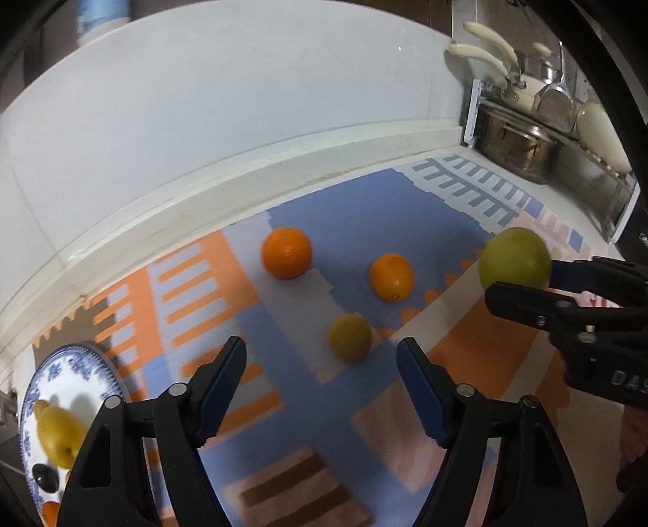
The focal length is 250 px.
(1) Suppose you skip the large green fruit at pixel (516, 257) except when it is farther from the camera than the small brownish-yellow fruit at pixel (349, 333). Do you skip the large green fruit at pixel (516, 257)?
Solution: yes
(2) Does nudging the large green fruit at pixel (516, 257) on its left side, as the camera sees it, move it closer or farther, relative to the small brownish-yellow fruit at pixel (349, 333)?
Solution: farther
(3) Subtracting the camera distance of the small brownish-yellow fruit at pixel (349, 333) from that of the large green fruit at pixel (516, 257), is the result negative or positive?
Solution: negative
(4) Would choosing the small brownish-yellow fruit at pixel (349, 333) be an error if the request was for whichever of the small brownish-yellow fruit at pixel (349, 333) and the large green fruit at pixel (516, 257) is further right in the image?
Solution: yes
